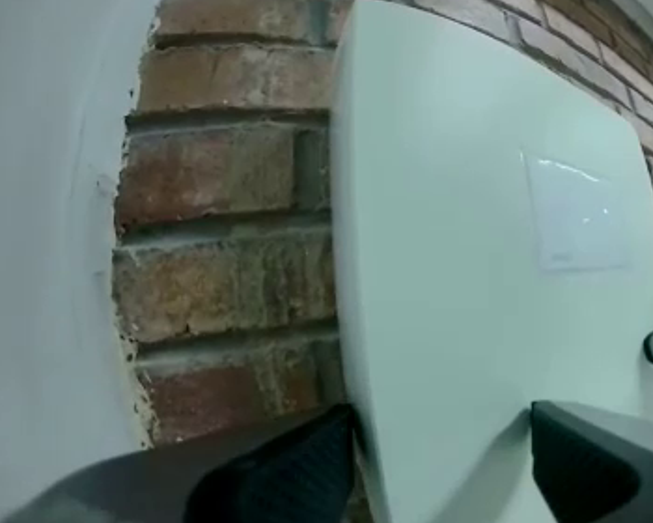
**Question:** What's the 3D distance the box seen at [486, 337] to point [502, 367], in centimetres? Number only.
**Answer:** 1.3

**Question:** How far into the scene is point [299, 182], counting from the camera, in centimetres? Number only.
**Answer:** 15.7

**Question:** Estimate the distance between the camera and the box seen at [486, 337]. (Unit: centimetres) Number only.
**Answer:** 7.7

**Question:** From the camera, how far is point [579, 23], in centimetres? Number only.
**Answer:** 20.3

**Question:** From the camera, how far is point [502, 367], in centimetres? Number only.
**Answer:** 7.6

**Question:** Estimate how far from the lens point [193, 282] is. (Unit: centimetres) Number only.
**Answer:** 14.9

